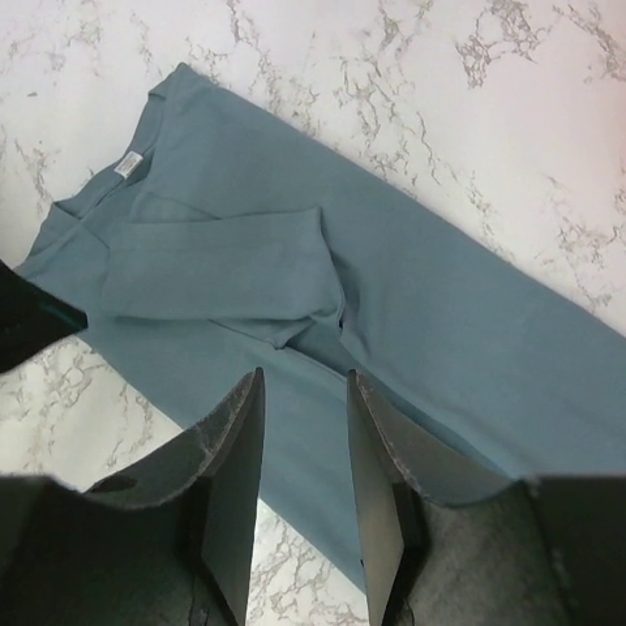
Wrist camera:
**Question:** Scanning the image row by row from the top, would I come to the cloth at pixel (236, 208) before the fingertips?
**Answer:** Yes.

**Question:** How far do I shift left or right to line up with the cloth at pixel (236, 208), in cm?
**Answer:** 6 cm to the left, more or less.

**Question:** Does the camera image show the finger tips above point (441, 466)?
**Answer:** Yes.

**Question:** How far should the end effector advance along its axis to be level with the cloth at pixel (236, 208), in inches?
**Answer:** About 11 in, forward only.

